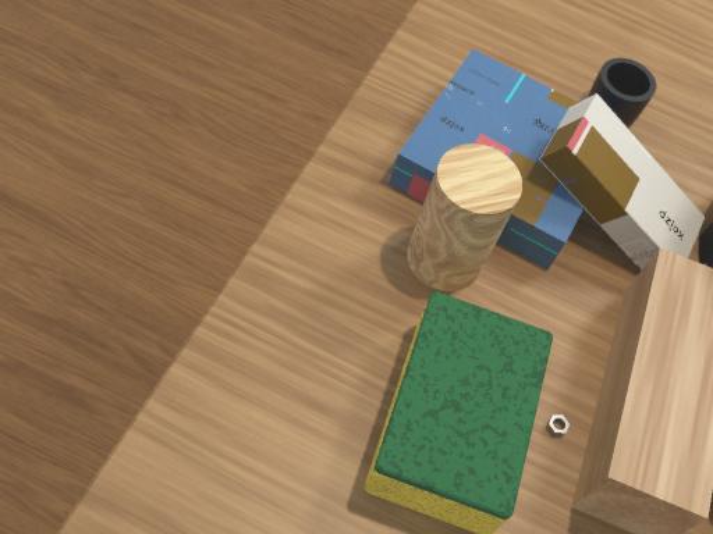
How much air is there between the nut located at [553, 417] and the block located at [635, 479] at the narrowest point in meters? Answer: 0.012 m.
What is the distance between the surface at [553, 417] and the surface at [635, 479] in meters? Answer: 0.064 m.
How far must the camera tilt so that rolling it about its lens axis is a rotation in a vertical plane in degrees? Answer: 57°.
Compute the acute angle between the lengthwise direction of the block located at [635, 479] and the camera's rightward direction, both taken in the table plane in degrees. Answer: 69°.
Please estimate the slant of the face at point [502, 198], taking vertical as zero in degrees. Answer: 90°.
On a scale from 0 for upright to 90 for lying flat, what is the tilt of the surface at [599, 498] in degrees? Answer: 0°.
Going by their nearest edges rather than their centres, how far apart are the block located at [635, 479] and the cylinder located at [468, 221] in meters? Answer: 0.081 m.
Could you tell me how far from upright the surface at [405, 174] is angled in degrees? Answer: 0°.
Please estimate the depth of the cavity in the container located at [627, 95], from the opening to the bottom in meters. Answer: 0.026 m.
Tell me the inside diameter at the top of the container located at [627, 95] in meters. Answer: 0.028 m.
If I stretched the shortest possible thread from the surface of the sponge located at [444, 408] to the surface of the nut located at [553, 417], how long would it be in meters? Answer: 0.014 m.
